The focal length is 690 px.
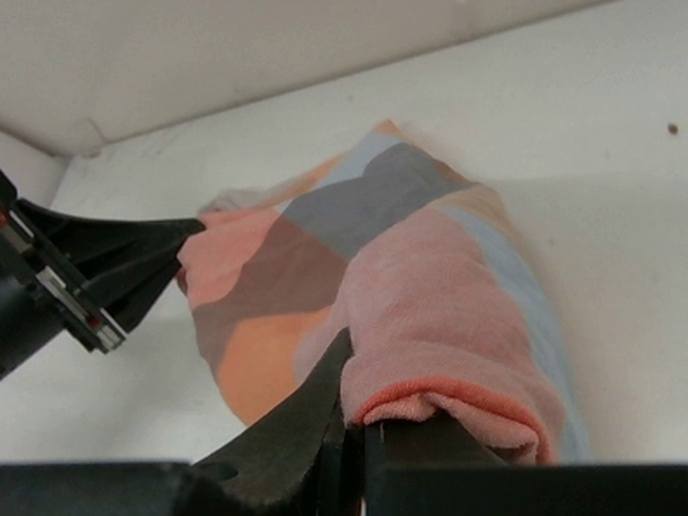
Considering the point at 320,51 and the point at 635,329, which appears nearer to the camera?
the point at 635,329

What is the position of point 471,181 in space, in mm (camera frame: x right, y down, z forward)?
(79, -47, 418)

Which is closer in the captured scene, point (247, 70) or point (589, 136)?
point (589, 136)

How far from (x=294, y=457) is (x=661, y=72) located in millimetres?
357

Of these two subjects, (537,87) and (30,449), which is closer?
(537,87)

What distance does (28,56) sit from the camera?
0.650m

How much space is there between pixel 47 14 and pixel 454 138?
0.364 meters

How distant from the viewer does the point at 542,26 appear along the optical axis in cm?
43.4

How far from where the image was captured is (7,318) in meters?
0.407

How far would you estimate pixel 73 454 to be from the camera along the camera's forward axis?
1.891ft

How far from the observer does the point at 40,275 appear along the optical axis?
16.38 inches

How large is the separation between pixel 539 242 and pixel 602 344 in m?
0.072

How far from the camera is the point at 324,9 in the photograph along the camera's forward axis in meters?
0.488

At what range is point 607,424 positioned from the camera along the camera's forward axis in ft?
0.995

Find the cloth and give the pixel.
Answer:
(428, 301)

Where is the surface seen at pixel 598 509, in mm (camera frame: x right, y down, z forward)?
(12, 12, 31)

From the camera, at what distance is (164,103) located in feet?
2.206

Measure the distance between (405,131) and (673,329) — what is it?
239mm
